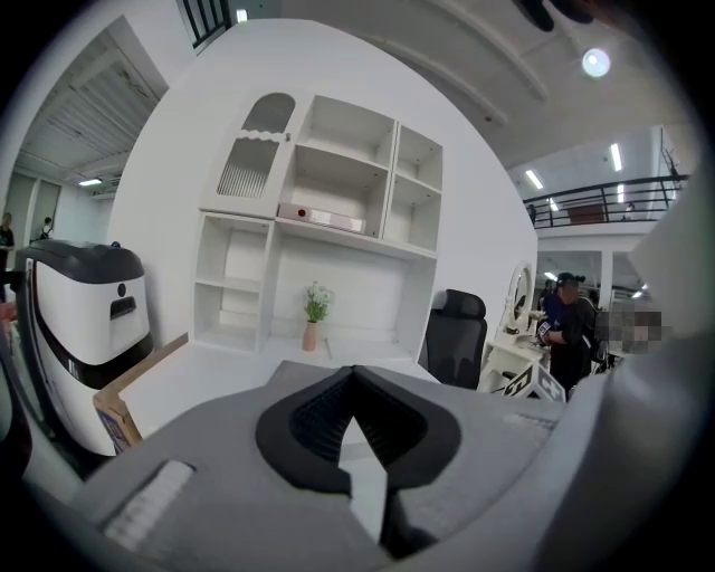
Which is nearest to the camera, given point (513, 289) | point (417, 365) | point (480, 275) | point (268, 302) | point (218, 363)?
point (218, 363)

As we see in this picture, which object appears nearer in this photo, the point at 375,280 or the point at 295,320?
the point at 295,320

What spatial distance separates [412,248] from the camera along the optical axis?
696 millimetres

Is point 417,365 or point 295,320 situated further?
point 295,320

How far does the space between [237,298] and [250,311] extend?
3.66 inches

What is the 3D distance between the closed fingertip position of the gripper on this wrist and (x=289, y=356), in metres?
0.629

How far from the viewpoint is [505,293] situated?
131.3cm

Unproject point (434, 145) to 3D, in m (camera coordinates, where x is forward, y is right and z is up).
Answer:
(0.717, 0.420, 0.750)

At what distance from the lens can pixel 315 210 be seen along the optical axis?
0.574m

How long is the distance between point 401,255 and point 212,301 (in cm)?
92.7

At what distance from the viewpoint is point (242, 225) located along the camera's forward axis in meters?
0.591

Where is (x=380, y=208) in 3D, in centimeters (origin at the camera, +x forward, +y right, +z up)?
(67.4, 10.0, 31.8)

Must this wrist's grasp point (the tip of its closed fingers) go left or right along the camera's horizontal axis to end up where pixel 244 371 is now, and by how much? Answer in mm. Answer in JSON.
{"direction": "left", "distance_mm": 372}

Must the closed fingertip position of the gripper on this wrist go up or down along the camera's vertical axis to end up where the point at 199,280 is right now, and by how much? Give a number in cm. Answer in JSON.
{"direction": "up", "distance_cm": 6.2}

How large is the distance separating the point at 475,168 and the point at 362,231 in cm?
133.4

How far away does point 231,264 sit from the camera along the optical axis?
0.723 metres

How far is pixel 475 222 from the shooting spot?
43.19 inches

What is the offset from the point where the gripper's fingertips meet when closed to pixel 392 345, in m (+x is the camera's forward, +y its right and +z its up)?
(0.797, 0.195, -0.300)

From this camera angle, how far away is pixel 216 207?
46.3 cm

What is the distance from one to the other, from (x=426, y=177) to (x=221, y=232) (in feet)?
3.613

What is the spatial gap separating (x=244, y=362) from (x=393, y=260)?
0.859 meters

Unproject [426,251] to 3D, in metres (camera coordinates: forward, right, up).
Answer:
(0.714, 0.310, 0.141)

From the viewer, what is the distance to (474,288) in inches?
45.09

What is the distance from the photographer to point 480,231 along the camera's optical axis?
112.3 cm

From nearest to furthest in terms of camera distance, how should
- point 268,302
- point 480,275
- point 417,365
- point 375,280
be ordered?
point 268,302 < point 417,365 < point 375,280 < point 480,275

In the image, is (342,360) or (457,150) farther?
(457,150)

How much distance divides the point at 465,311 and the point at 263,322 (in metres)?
1.152
